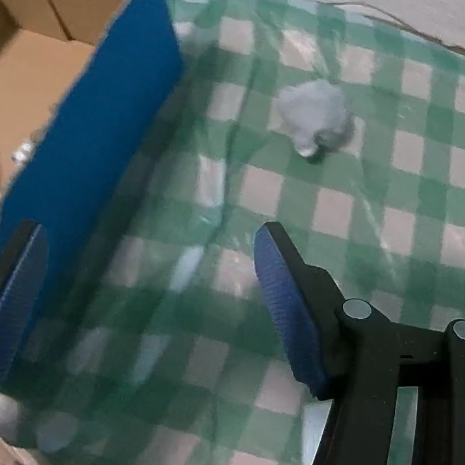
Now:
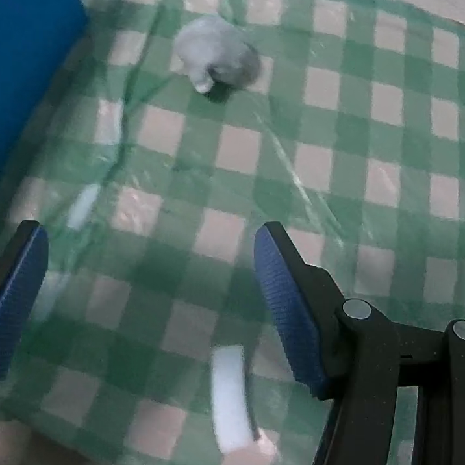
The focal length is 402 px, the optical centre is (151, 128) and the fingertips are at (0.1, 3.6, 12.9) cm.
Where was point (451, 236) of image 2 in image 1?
out of view
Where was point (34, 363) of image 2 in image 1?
[131, 422]
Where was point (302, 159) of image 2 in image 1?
[388, 223]
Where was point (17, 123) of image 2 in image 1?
[113, 175]
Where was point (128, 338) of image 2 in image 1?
[224, 397]
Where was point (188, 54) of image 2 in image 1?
[295, 118]
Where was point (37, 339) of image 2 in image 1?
[136, 400]
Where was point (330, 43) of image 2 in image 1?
[416, 106]
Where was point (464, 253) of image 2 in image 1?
out of view
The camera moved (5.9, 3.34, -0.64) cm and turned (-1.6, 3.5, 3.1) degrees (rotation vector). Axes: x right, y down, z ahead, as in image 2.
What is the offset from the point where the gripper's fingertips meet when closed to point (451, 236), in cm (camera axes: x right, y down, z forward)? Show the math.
In image 1: out of view, so can't triangulate
Depth by eye: about 23.8 cm
Right of the camera: about 23.1 cm
Down from the camera: about 8.4 cm
Offset = (right, down, depth) - fingertips = (23.1, 8.4, 23.8) - (0.1, 3.6, 12.9) = (23.0, 4.8, 10.9) cm
Between the fingers? no
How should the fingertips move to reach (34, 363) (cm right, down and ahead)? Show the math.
In image 1: (131, 422)
Lens distortion: too large to triangulate
Depth by eye: about 22.0 cm
Right of the camera: about -7.5 cm
Down from the camera: about 15.2 cm
Offset = (right, down, depth) - fingertips = (-7.5, 15.2, 22.0) - (0.1, 3.6, 12.9) = (-7.6, 11.6, 9.1) cm
Between the fingers? no
